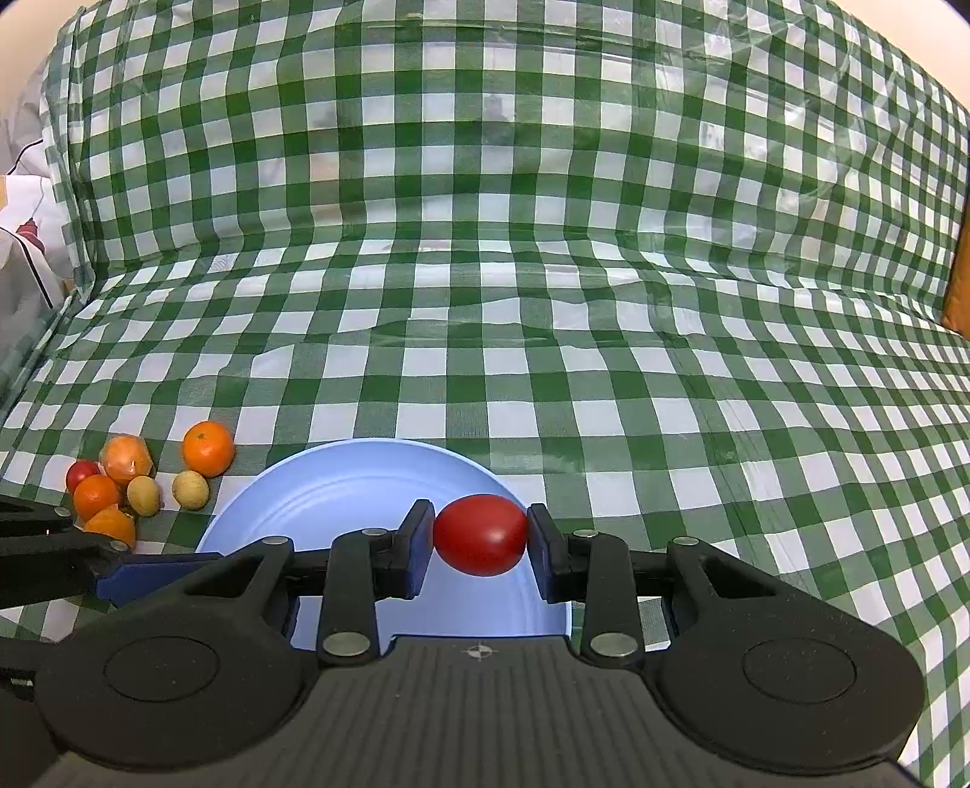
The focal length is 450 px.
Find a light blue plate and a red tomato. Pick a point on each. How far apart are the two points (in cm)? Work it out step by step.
Light blue plate: at (328, 491), depth ≈ 25.4 cm
Red tomato: at (479, 531), depth ≈ 13.3 cm
Difference in the image plane ≈ 9.0 cm
Depth difference = 25.4 - 13.3 = 12.1 cm
Distance = √(difference in the image plane² + depth difference²) = √(9.0² + 12.1²) = 15.1 cm
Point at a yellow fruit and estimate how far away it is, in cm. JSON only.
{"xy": [190, 488], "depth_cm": 24.1}
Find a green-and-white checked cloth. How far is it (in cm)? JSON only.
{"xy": [631, 256], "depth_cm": 46.0}
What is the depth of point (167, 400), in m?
0.301
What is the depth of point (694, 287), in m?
0.404
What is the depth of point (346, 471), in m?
0.258
